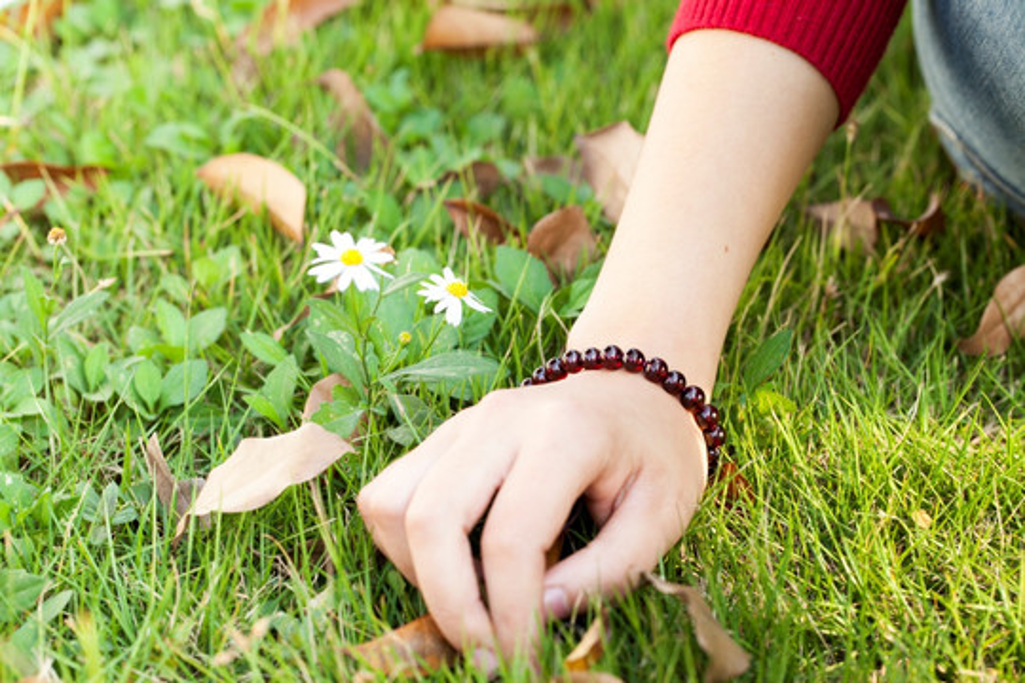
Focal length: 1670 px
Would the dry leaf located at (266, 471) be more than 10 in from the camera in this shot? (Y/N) Y.
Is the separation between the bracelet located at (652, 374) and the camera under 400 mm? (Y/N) N.
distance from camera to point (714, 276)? Roughly 61.3 cm.
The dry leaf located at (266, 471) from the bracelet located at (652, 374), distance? Roughly 14.0 cm.
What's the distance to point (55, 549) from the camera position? Roughly 58.2 cm.
